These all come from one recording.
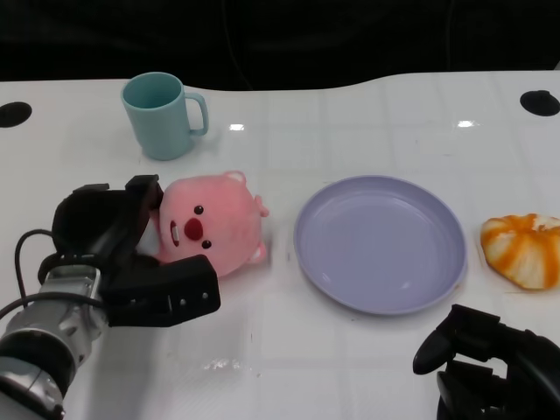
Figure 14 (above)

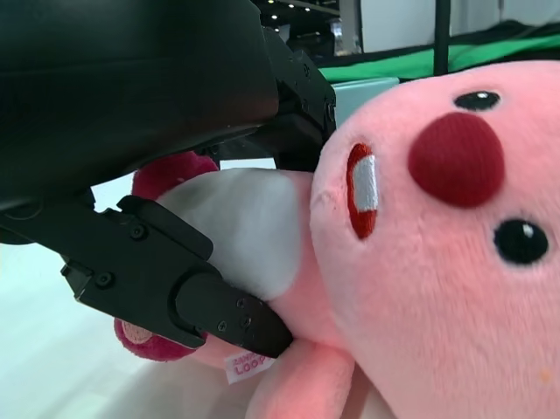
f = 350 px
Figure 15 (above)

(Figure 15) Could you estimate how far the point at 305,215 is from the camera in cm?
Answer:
9.4
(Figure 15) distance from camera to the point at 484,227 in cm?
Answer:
6.3
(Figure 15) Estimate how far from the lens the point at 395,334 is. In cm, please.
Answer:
6.8
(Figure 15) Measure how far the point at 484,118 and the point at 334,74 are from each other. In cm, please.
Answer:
83.3
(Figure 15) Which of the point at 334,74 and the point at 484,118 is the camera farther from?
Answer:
point at 334,74
